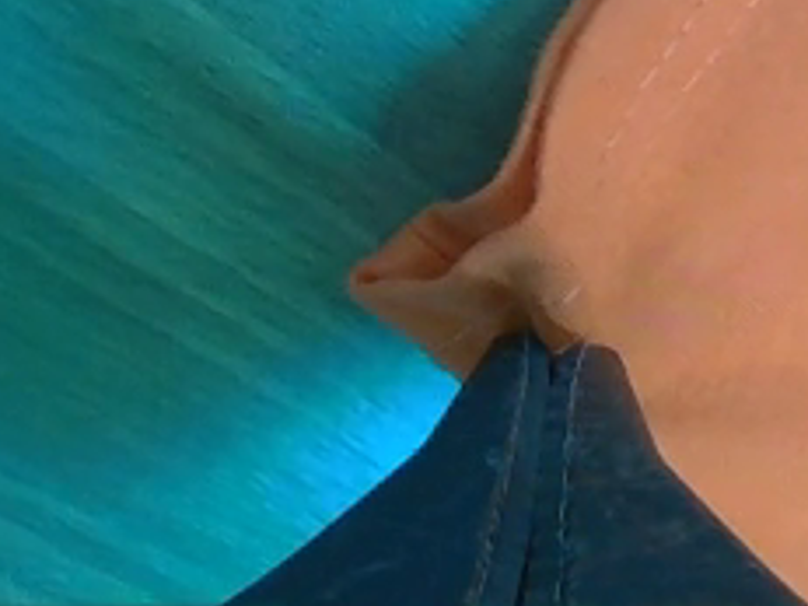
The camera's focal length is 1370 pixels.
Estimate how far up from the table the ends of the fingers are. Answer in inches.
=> 0.6 inches.
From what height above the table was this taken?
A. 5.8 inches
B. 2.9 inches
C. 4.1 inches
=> A
